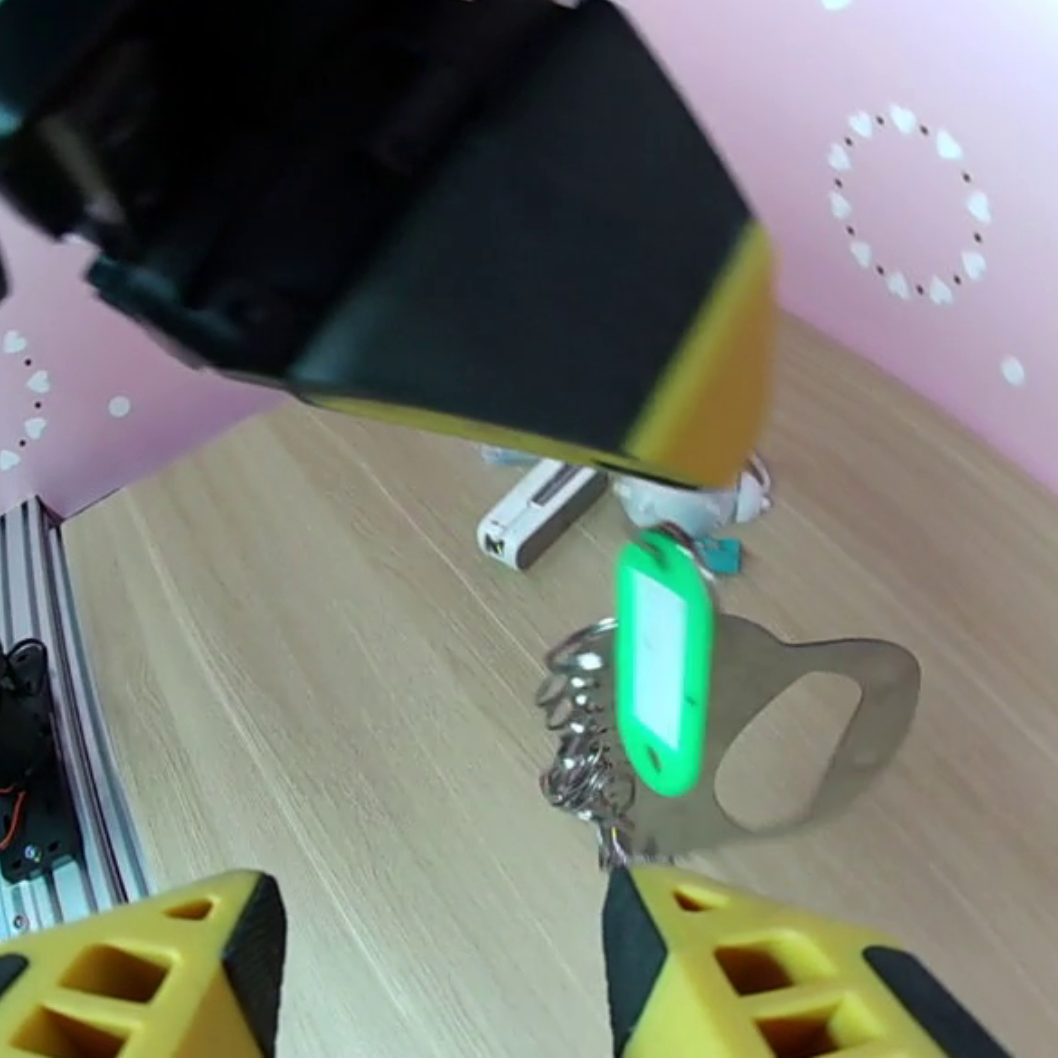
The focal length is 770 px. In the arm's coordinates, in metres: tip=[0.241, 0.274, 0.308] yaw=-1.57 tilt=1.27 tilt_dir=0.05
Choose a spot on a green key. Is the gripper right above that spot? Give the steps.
Green key: at (662, 666)
Spot straight below the gripper: below the picture
Offset right in the picture ≈ 0.034 m
Offset up in the picture ≈ 0.039 m
Picture right, in the arm's axes = (cos(yaw), sin(yaw)) = (cos(-1.57), sin(-1.57)) = (0.001, -1.000)
Picture up, in the arm's axes = (-sin(yaw), cos(yaw)) = (1.000, 0.001)
Move = offset right × picture right + offset up × picture up = 0.034 × (0.001, -1.000) + 0.039 × (1.000, 0.001) = (0.039, -0.034) m
Target = tip + move = (0.241, 0.274) + (0.039, -0.034) = (0.280, 0.240) m
Length of the move = √(0.039² + (-0.034)²) = 0.052 m
Lined up (within 0.02 m)? 0.052 ≥ 0.02, so no
